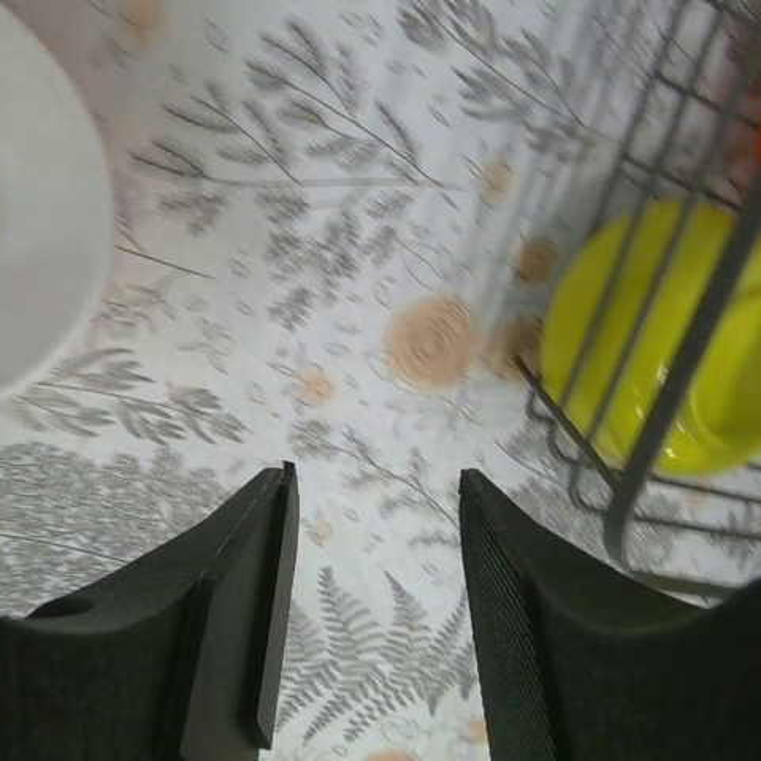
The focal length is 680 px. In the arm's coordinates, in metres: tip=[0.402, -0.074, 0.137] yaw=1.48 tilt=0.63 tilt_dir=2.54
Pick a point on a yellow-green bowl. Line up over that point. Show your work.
Yellow-green bowl: at (757, 379)
Spot straight below the gripper: (269, 335)
Gap right in the image: about 0.163 m
Gap up in the image: about -0.010 m
Image right, in the arm's axes = (cos(yaw), sin(yaw)) = (cos(1.48), sin(1.48)) = (0.091, 0.996)
Image up, in the arm's axes = (-sin(yaw), cos(yaw)) = (-0.996, 0.091)
Move = gap right * image right + gap up * image up = 0.163 * (0.091, 0.996) + (-0.010) * (-0.996, 0.091) = (0.025, 0.161) m
Target = tip + move = (0.402, -0.074) + (0.025, 0.161) = (0.427, 0.087) m
Distance to move = sqrt(0.025^2 + 0.161^2) = 0.163 m
Lined up already (within 0.02 m)? 0.163 >= 0.02, so no
